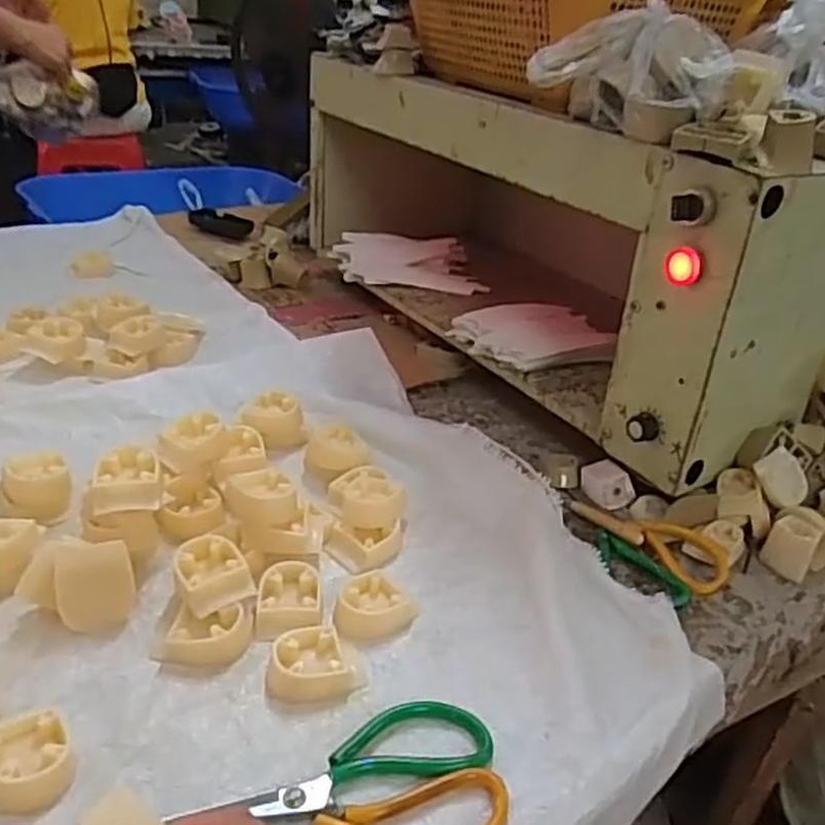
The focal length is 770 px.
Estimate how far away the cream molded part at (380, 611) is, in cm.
57.2
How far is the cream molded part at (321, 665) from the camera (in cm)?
51.8
